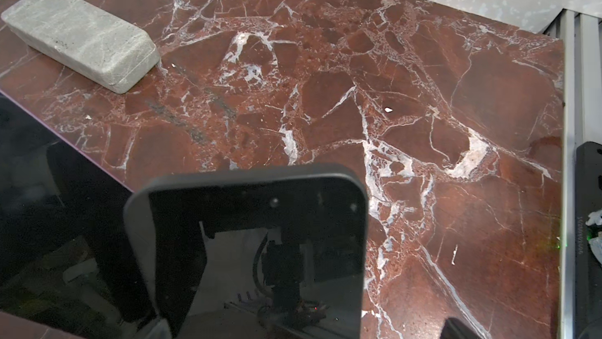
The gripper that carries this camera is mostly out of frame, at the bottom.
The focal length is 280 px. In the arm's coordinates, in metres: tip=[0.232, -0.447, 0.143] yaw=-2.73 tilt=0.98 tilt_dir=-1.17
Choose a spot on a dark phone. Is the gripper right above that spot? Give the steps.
Dark phone: at (253, 273)
Spot straight below the gripper: (304, 333)
Gap right in the picture ~ -0.016 m
Gap up in the picture ~ 0.016 m
Picture right, in the arm's axes = (cos(yaw), sin(yaw)) = (cos(-2.73), sin(-2.73)) = (-0.916, -0.400)
Picture up, in the arm's axes = (-sin(yaw), cos(yaw)) = (0.400, -0.916)
Move = gap right * picture right + gap up * picture up = -0.016 * (-0.916, -0.400) + 0.016 * (0.400, -0.916) = (0.021, -0.008) m
Goal = tip + move = (0.232, -0.447) + (0.021, -0.008) = (0.253, -0.455) m
Length of the move = sqrt(0.021**2 + (-0.008)**2) = 0.022 m
Lined up (within 0.02 m)? 0.022 >= 0.02, so no
